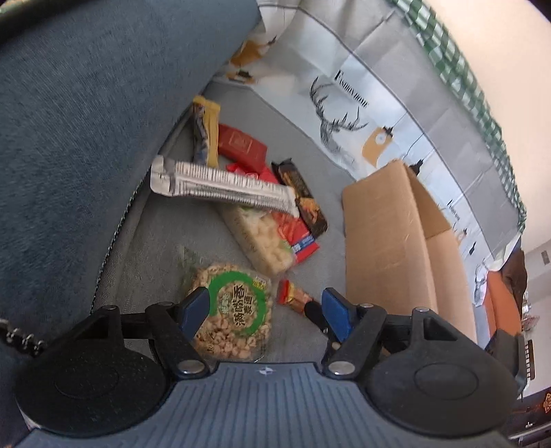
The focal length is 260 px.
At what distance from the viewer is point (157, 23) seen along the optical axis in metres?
0.089

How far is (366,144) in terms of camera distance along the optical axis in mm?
617

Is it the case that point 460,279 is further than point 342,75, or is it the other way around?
point 342,75

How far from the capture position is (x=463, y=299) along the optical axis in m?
0.407

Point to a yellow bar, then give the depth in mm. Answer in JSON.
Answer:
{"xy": [207, 128], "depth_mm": 269}

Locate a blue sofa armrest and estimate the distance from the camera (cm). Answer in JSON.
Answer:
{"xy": [86, 121], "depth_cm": 6.4}

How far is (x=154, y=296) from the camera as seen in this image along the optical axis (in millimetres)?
189

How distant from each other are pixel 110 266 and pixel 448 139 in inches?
33.96

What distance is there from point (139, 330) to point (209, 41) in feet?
0.665

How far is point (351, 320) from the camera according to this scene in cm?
10.2

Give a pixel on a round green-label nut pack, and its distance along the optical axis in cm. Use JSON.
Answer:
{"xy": [231, 312], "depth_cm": 19.6}

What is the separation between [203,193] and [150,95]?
12.4 cm

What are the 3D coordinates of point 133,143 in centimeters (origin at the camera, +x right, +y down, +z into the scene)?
(-5.9, -3.8, 9.8)

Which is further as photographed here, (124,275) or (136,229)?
(136,229)

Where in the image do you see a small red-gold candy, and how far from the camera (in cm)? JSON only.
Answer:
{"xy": [293, 296], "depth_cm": 26.5}

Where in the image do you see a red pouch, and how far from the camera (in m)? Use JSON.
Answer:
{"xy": [243, 145], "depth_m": 0.310}

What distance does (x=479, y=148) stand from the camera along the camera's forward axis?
0.614 metres

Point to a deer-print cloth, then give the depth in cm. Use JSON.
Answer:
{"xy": [344, 103], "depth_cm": 55.6}

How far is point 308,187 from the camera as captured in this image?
0.366 metres

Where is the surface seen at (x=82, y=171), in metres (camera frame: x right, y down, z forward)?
(-0.061, -0.020, 0.067)

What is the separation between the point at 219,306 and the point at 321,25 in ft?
1.811

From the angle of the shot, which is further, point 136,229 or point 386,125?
point 386,125

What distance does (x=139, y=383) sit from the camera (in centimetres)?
4.9
